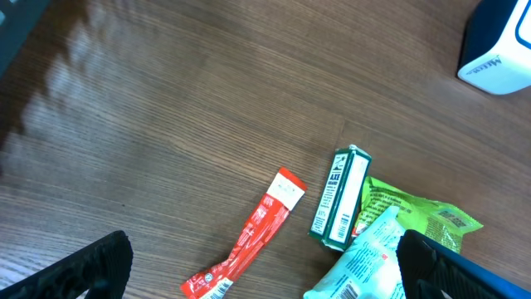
| up-down alignment to the red sachet, tool frame | 5.4 inches down |
| the green box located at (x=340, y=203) left/right from fingers | 2.8 inches right |
| end effector to the red sachet axial | 3.5 inches |
| remaining fingertip advance to the green box | 5.3 inches |
| sideways alignment to the red sachet | 1.9 inches left |
